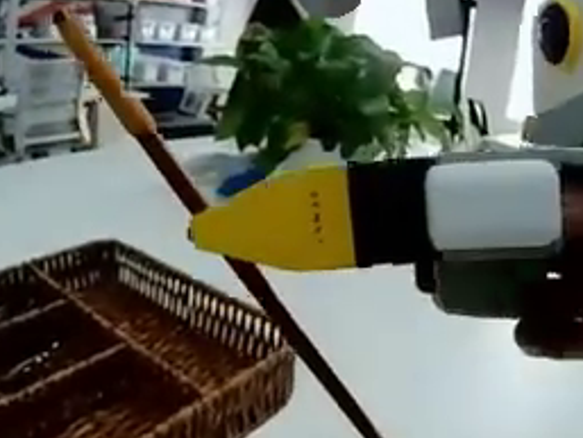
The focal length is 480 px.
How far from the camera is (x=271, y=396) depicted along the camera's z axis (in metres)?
0.30

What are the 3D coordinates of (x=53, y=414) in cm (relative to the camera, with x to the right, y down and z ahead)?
(-15.1, 11.8, 25.6)

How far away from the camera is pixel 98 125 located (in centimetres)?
259.1

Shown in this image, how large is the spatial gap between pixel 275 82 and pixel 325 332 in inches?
15.36

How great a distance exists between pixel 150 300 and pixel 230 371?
129 mm

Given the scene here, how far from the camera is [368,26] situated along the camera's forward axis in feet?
15.31

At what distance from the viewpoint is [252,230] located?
11.7 cm

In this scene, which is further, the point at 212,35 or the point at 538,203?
the point at 212,35

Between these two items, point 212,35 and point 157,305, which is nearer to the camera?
point 157,305

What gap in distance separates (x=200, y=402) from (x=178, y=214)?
48.0cm

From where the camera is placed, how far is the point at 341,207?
10.8 cm

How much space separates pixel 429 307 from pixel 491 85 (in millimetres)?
4575

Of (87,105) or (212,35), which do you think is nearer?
(87,105)

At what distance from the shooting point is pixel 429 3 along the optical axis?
1.99 metres

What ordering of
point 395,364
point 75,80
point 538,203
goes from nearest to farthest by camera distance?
point 538,203 → point 395,364 → point 75,80

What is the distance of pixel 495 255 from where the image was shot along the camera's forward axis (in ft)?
0.33

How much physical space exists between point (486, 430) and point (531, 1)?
500.6 centimetres

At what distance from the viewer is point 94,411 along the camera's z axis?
27.9 centimetres

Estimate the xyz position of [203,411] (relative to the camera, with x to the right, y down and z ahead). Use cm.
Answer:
(-5.0, 10.6, 24.8)

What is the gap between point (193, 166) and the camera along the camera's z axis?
940 millimetres

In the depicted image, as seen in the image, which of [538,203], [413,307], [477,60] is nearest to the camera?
[538,203]

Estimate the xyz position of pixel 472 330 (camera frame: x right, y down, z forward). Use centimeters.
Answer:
(18.9, 11.1, 46.1)
